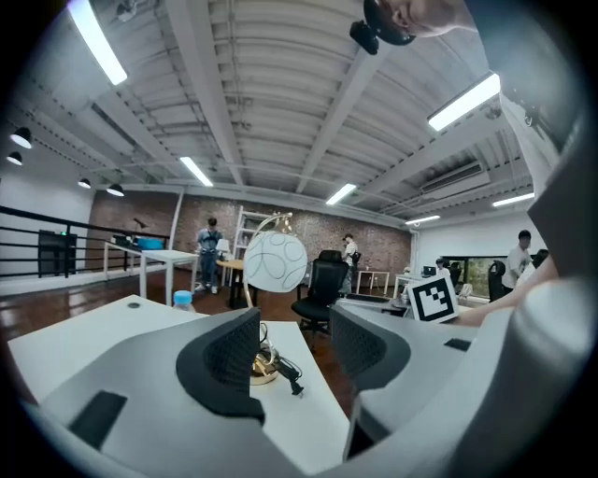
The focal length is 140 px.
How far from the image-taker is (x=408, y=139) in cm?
171.4

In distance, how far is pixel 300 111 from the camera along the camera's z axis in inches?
65.31

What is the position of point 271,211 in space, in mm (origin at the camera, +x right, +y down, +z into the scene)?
(-772, -782, 4320)

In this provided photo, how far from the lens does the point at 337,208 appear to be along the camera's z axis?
472.8 centimetres

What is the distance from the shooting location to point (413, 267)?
4920 mm

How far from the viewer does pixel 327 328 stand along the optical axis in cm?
183.1

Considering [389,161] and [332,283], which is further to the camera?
[389,161]

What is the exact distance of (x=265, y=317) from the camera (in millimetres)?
2029

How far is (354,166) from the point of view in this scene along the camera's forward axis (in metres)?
2.844

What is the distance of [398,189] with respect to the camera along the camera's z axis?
131.80 inches

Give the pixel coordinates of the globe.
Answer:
[276, 262]

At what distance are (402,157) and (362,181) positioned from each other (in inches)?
50.71

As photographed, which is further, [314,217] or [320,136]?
[314,217]

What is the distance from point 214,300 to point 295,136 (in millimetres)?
3332

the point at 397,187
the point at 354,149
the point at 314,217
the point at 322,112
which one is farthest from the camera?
the point at 314,217

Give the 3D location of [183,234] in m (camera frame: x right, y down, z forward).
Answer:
(-3.489, -0.052, 3.712)

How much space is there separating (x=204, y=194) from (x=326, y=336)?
4796 millimetres

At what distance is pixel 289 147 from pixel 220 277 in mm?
3805
